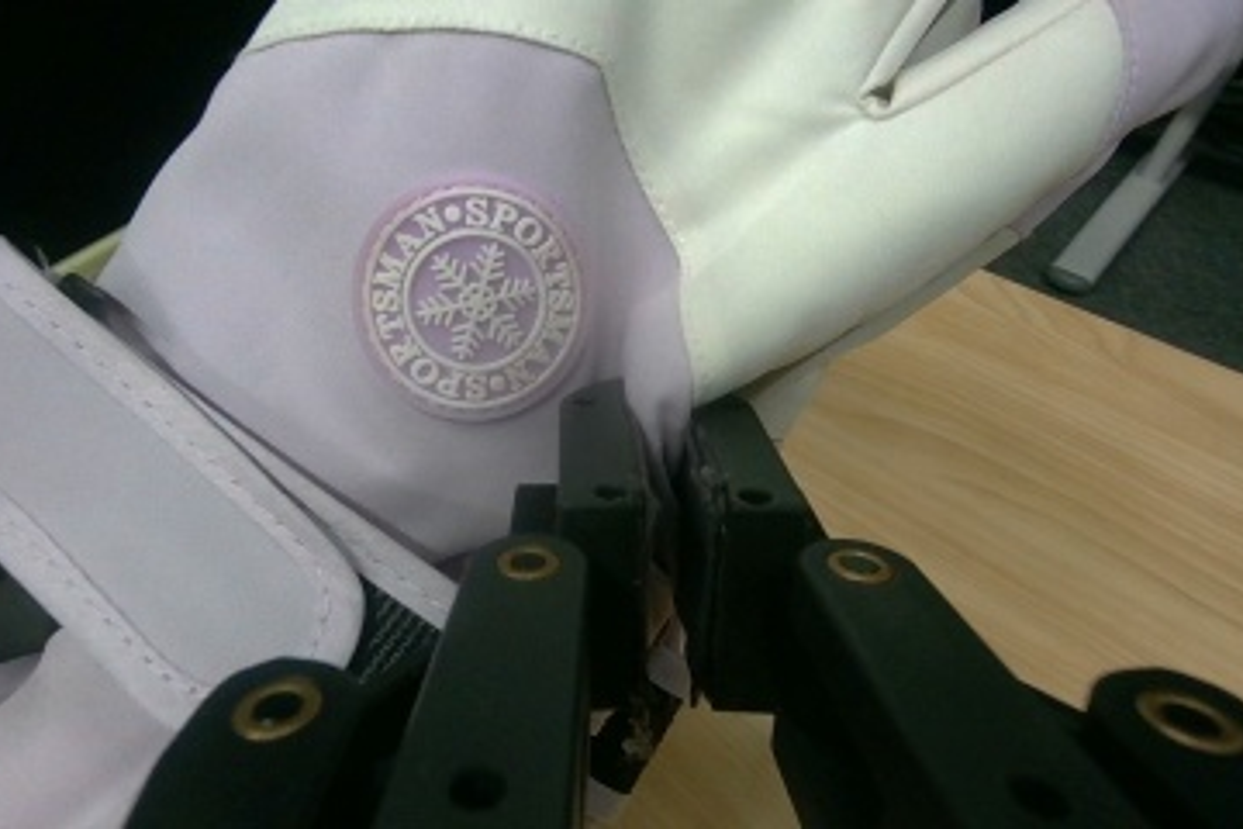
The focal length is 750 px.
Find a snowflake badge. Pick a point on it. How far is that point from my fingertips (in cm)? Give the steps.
Where the fingertips would meet: at (634, 471), depth ≈ 11.2 cm
Snowflake badge: at (471, 281), depth ≈ 9.4 cm
Ahead = object depth - fingertip depth = 9.4 - 11.2 = -1.8 cm
Right of the fingertips ≈ -2.2 cm
Down from the fingertips ≈ -2.5 cm
Distance = sqrt(ahead^2 + right^2 + down^2) = sqrt((-1.8)^2 + (-2.2)^2 + (-2.5)^2) = 3.8 cm
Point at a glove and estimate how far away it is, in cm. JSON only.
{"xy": [502, 202], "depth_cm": 9.2}
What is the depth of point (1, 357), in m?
0.093
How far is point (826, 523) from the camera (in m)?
0.314
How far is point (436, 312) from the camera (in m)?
0.095
